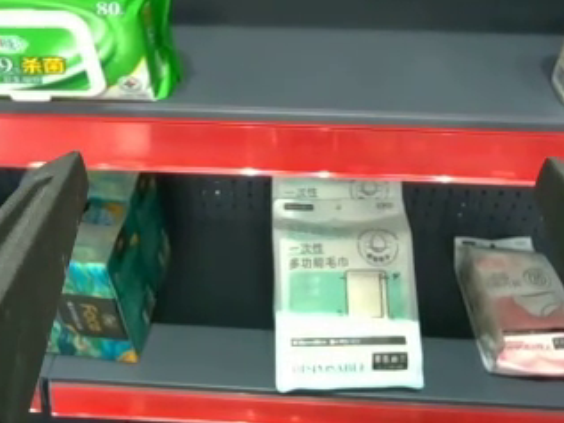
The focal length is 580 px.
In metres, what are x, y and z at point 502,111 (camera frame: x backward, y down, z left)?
(-0.424, -0.073, -0.159)

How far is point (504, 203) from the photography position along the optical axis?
840 mm

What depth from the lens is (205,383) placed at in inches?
27.72

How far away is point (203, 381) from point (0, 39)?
1.537 feet

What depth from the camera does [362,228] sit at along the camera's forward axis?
739 millimetres

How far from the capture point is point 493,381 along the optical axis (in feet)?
2.348

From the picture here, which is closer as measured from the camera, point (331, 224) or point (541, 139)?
point (541, 139)

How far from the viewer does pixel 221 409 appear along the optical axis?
27.63 inches

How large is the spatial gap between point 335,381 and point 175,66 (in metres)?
0.412

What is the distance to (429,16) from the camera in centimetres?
54.3

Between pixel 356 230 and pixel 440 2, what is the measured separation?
0.957ft

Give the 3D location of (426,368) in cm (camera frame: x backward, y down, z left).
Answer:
(-72.6, 19.4, -17.7)

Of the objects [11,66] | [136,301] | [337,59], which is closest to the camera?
[11,66]

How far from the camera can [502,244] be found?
2.774ft

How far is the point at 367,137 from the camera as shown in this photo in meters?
0.412

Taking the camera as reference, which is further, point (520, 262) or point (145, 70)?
point (520, 262)

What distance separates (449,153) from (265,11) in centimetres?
23.9

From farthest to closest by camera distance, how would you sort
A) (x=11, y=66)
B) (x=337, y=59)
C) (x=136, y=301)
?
(x=136, y=301) → (x=337, y=59) → (x=11, y=66)

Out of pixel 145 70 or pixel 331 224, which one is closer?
pixel 145 70

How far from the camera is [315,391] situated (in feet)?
2.259

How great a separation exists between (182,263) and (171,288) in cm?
4.2

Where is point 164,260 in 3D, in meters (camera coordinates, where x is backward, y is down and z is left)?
(-0.811, 0.068, 0.165)

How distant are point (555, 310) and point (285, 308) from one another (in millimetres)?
345
